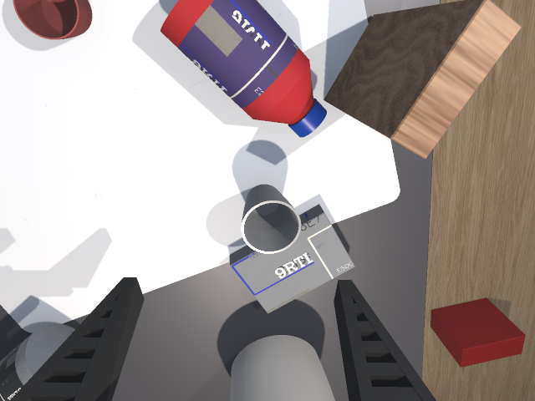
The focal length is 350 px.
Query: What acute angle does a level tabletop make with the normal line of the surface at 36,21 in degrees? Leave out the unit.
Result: 4
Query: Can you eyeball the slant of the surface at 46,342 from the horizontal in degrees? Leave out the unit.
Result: 90
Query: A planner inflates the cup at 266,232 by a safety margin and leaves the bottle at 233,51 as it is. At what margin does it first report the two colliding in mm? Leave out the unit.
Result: 52
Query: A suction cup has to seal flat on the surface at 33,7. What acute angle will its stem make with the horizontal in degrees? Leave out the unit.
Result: 5
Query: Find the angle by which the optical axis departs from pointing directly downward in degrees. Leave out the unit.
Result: 26
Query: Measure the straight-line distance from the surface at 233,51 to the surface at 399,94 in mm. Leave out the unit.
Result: 107
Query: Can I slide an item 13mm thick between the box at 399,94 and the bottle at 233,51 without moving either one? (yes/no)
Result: No
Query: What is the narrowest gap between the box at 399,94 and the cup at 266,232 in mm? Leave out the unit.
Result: 83
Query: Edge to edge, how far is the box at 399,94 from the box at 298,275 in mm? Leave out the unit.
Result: 90
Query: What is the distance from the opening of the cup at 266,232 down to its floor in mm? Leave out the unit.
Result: 54
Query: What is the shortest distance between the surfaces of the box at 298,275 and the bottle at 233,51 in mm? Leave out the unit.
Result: 83
